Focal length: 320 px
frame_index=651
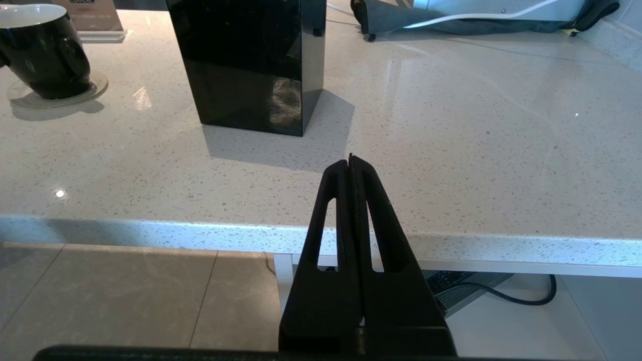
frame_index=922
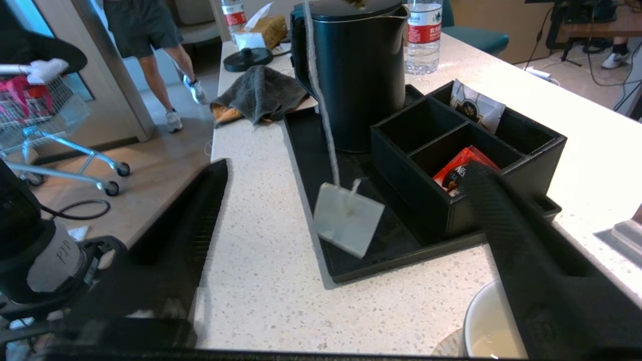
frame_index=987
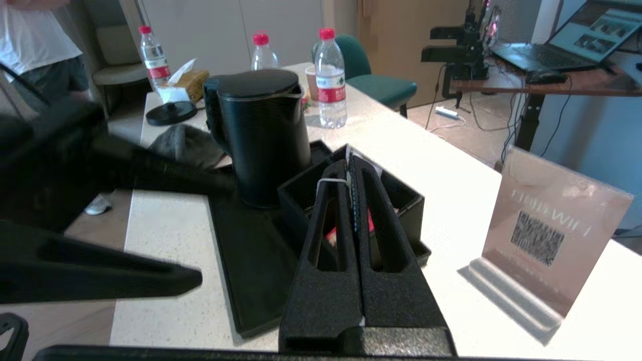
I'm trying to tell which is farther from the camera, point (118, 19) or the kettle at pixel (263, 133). Point (118, 19), I'd say.
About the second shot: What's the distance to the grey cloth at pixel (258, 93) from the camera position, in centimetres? Depth: 63.8cm.
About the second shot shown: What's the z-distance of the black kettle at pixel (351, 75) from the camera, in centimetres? Estimated at 41.7cm.
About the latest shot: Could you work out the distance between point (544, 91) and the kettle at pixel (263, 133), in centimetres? It comes to 93.2cm.
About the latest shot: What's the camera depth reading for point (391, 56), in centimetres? That's 268.4cm.
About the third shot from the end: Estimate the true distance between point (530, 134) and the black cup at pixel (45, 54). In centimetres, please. roughly 60.3cm
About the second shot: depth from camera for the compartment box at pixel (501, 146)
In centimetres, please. About 31.7cm from the camera.
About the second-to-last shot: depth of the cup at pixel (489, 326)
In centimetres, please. The depth is 18.5cm.
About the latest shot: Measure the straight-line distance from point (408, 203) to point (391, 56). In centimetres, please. Straight line: 259.1cm.
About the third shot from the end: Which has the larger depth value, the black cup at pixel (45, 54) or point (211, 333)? Point (211, 333) is more distant.
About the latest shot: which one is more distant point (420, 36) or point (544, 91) My answer is point (420, 36).
